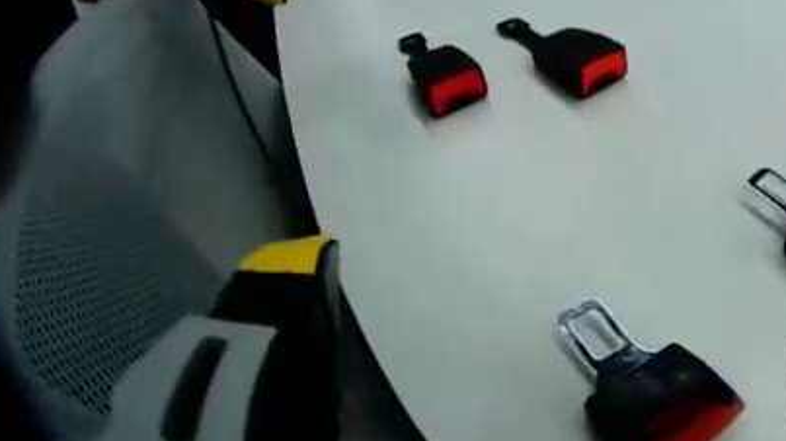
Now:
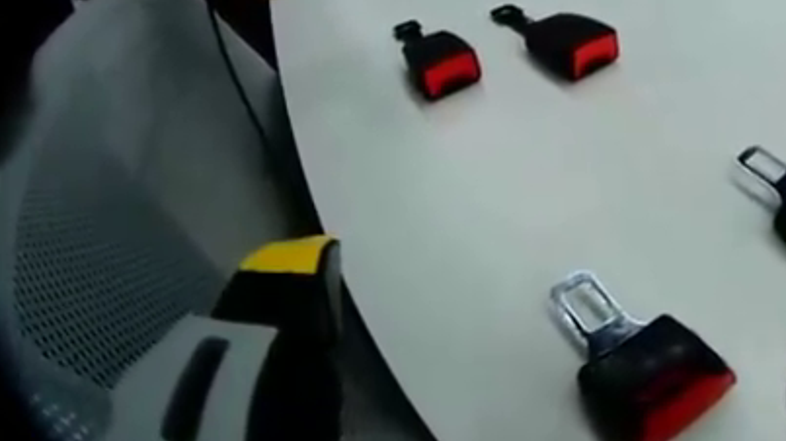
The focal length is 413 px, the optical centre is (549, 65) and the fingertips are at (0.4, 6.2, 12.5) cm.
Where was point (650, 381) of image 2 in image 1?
[658, 410]
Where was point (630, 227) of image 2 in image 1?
[639, 251]
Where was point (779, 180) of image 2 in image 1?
out of view
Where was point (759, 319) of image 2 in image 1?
[766, 339]
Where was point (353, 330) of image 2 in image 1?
[354, 344]
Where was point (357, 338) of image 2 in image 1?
[358, 354]
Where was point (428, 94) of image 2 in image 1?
[433, 111]
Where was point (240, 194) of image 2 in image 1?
[243, 203]
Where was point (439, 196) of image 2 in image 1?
[445, 215]
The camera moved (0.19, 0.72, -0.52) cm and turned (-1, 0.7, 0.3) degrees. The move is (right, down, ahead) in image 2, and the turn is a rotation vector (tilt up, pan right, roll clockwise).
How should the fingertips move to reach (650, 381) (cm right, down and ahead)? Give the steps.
Match in image 1: (658, 410)
Lens distortion: too large to triangulate
Estimated depth: about 10.9 cm
Right of the camera: about 3.5 cm
Down from the camera: about 11.0 cm
From the fingertips = (right, down, depth) - fingertips = (3.5, 11.0, 10.9) - (0.4, 6.2, 12.5) = (3.1, 4.8, -1.6) cm
If I closed now, would that point be between the fingertips? no
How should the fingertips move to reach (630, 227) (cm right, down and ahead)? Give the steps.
Match in image 1: (639, 251)
Lens distortion: too large to triangulate
Estimated depth: about 20.0 cm
Right of the camera: about 4.2 cm
Down from the camera: about 8.4 cm
From the fingertips = (right, down, depth) - fingertips = (4.2, 8.4, 20.0) - (0.4, 6.2, 12.5) = (3.8, 2.2, 7.5) cm
If I closed now, would that point be between the fingertips? no
